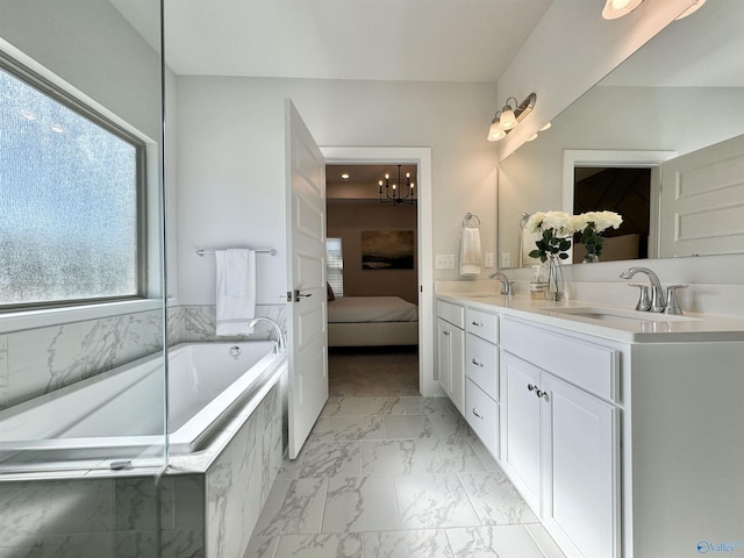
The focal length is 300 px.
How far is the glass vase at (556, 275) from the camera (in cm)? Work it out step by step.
Endpoints: (556, 255), (555, 301)
Actual span ≈ 26.0 cm
Span in pixels = sqrt((556 - 555)^2 + (301 - 255)^2) = 46 px
Distance from the camera = focal length * actual span / span in pixels = 300 * 26.0 / 46 = 169.6 cm
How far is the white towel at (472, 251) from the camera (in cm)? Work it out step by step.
Endpoints: (471, 227), (470, 275)
Actual span ≈ 38.3 cm
Span in pixels = sqrt((471 - 470)^2 + (275 - 227)^2) = 48 px
Distance from the camera = focal length * actual span / span in pixels = 300 * 38.3 / 48 = 239.4 cm
